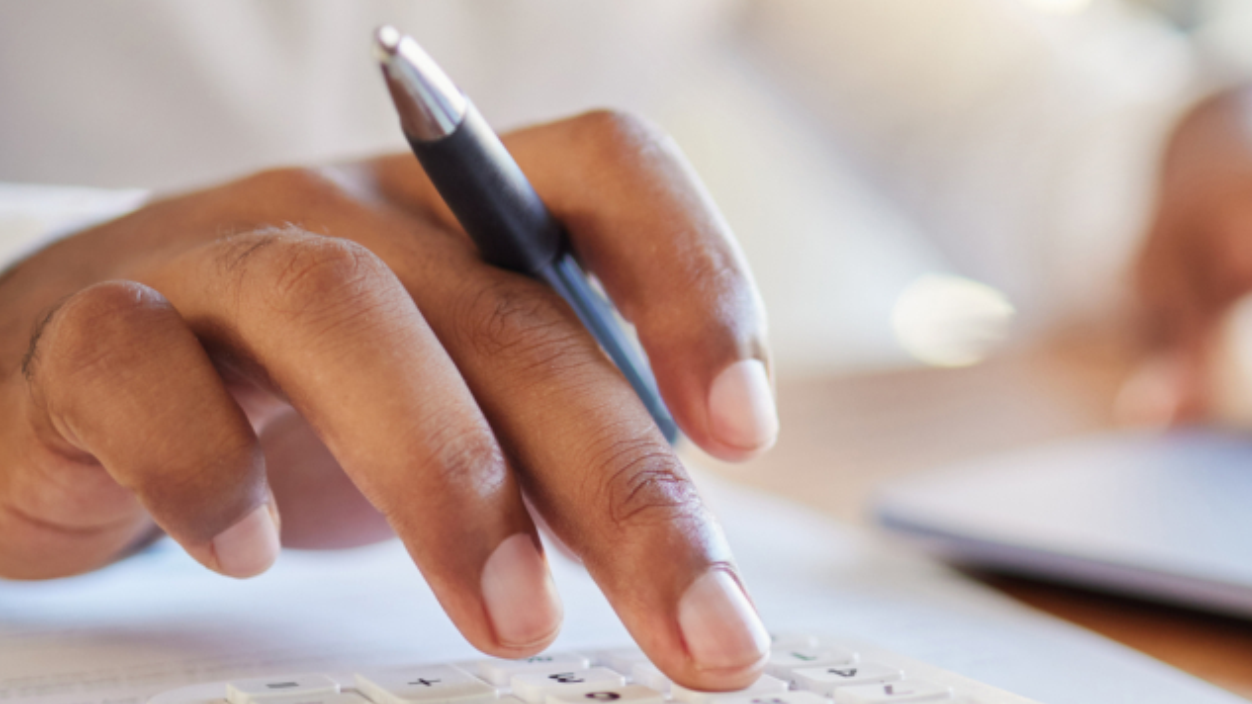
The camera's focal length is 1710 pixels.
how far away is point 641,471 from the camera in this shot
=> 30.0cm.
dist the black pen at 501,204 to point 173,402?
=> I'd say 7.1cm.
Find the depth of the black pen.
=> Maybe 33.2cm.
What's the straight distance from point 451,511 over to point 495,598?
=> It's about 1.6cm.
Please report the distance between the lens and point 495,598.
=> 28.4cm, roughly.
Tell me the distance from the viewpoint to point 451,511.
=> Depth: 28.7cm.
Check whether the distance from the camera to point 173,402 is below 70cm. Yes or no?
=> Yes
